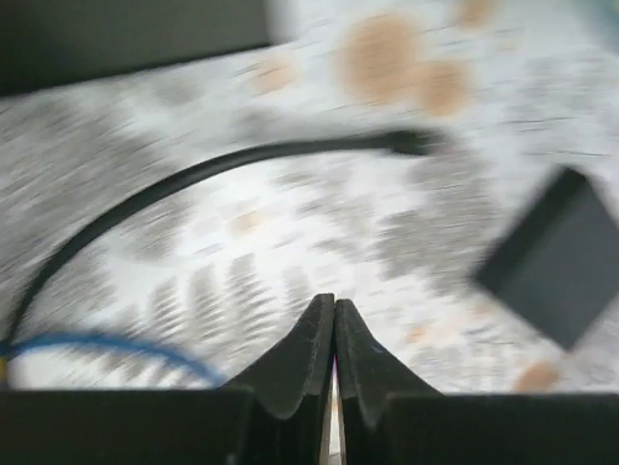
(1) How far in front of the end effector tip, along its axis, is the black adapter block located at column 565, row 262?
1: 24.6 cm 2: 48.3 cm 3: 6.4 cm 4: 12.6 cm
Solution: 4
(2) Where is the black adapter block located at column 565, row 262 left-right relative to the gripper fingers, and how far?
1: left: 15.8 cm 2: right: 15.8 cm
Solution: 2
